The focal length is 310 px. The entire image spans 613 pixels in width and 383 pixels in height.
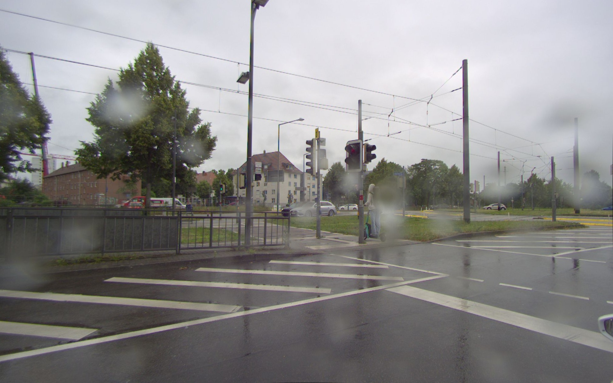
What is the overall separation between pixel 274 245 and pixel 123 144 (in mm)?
23684

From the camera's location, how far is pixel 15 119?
74.9 ft

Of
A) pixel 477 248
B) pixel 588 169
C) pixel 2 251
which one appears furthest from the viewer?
pixel 588 169

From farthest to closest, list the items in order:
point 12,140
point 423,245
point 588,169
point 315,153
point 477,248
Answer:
1. point 588,169
2. point 12,140
3. point 315,153
4. point 423,245
5. point 477,248

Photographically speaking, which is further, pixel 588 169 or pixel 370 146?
pixel 588 169

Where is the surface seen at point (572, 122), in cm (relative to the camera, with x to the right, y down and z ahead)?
(2462, -640, 2932)

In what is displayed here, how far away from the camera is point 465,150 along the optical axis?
1676 centimetres

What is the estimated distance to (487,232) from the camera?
480 inches

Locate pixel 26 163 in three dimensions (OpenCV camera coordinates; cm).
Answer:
(-2196, -227, 2440)

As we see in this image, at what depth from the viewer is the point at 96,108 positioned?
26134mm

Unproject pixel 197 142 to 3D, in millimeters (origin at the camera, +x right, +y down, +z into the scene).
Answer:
(-10236, -4515, 28844)

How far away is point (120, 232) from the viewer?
257 inches

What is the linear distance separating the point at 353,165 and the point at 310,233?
3732 mm

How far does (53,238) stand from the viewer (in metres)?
5.96

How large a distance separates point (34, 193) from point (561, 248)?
3366 inches

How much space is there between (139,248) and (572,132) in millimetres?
36798

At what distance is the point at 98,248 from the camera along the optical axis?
6.32 metres

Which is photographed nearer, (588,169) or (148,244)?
(148,244)

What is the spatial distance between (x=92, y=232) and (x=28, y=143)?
88.5 ft

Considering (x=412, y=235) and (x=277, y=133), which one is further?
(x=277, y=133)

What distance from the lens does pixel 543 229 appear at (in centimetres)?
1341

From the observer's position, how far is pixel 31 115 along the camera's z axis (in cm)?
2269

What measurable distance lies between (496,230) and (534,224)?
3131mm
